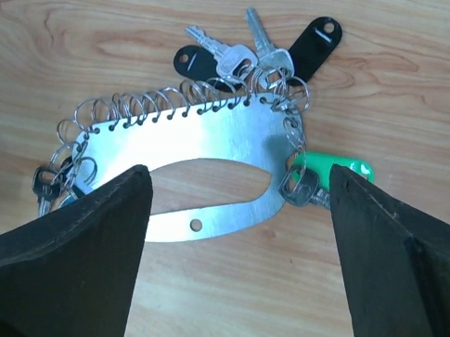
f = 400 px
distance from fingertips to the black tag near <317, 41> - 0.129 m
fingers to the green key forward along the approach axis - 0.056 m
the green key lateral offset from the jaws - right 0.053 m
